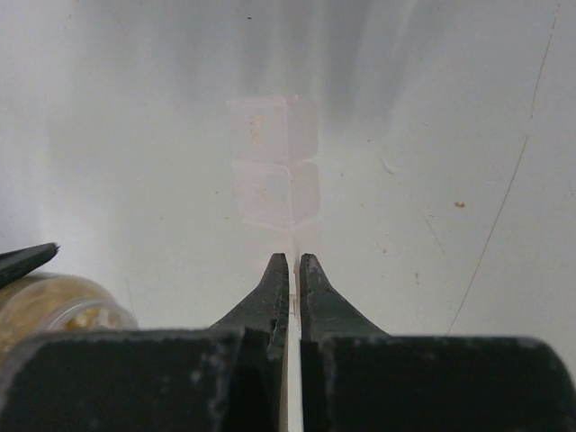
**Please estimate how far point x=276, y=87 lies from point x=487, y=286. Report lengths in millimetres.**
~174mm

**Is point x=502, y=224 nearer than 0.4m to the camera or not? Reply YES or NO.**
YES

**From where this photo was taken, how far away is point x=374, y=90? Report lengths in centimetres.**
Close to 21.7cm.

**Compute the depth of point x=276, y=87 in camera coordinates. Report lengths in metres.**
It's 0.240m away.

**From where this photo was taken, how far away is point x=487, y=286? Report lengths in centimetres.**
Its depth is about 22.4cm.

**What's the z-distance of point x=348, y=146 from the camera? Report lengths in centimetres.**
Approximately 23.3cm.

